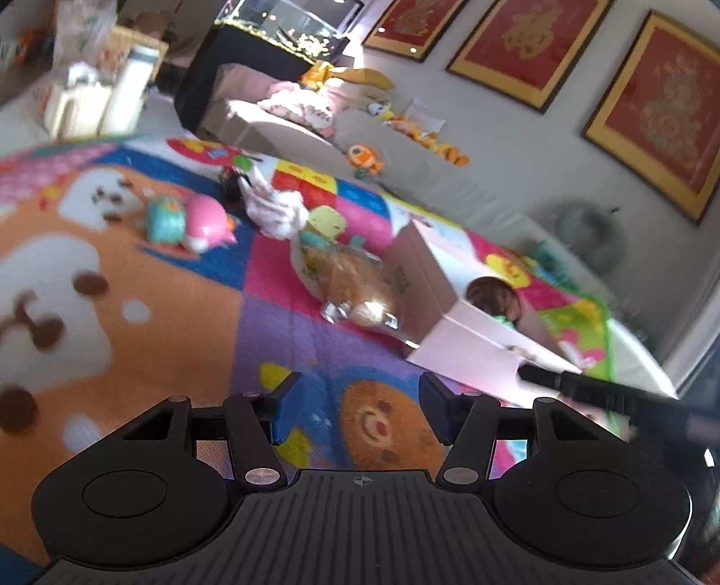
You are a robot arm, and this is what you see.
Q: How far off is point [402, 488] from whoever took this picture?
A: roughly 5.8cm
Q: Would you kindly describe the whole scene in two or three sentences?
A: A black gripper reaches in from the bottom of the view over a colourful mat printed with cartoon animals. A few small items lie on the mat, including a pink and teal rounded object and a brown item in clear wrapping, beside an open pale box. Behind them are a light-coloured sofa with soft toys on it and a wall with red and gold framed pictures.
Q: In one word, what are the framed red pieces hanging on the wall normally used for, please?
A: Decoration
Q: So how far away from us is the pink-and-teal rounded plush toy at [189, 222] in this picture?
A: roughly 20.1cm
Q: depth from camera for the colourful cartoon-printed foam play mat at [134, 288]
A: roughly 15.7cm
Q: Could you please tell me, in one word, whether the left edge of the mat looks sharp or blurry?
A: Blurry
